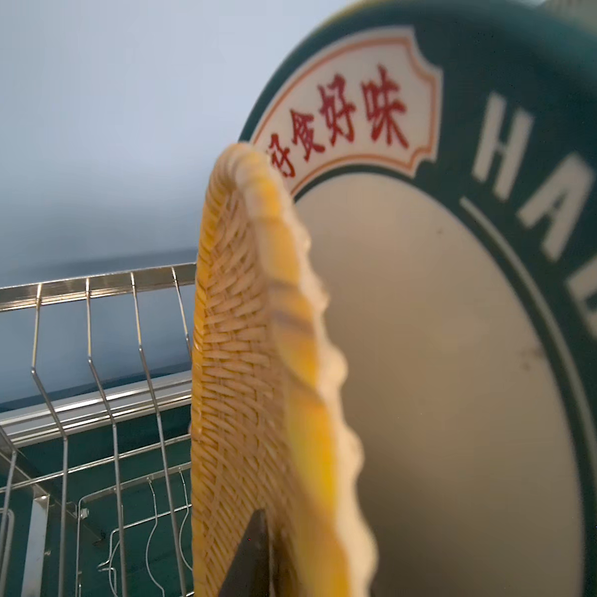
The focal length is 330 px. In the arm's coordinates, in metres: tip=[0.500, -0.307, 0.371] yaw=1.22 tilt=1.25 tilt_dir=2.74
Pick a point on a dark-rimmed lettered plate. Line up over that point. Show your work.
Dark-rimmed lettered plate: pixel (596, 248)
Where the gripper would land: (289, 523)
Offset right in the image ≈ 0.035 m
Offset up in the image ≈ 0.014 m
Image right, in the arm's axes = (cos(yaw), sin(yaw)) = (cos(1.22), sin(1.22)) = (0.344, 0.939)
Image up, in the arm's axes = (-sin(yaw), cos(yaw)) = (-0.939, 0.344)
Move = offset right * image right + offset up * image up = 0.035 * (0.344, 0.939) + 0.014 * (-0.939, 0.344) = (-0.001, 0.038) m
Goal = tip + move = (0.500, -0.307) + (-0.001, 0.038) = (0.499, -0.269) m
Distance to move = sqrt((-0.001)^2 + 0.038^2) = 0.038 m
Lined up already (within 0.02 m)? 0.038 >= 0.02, so no
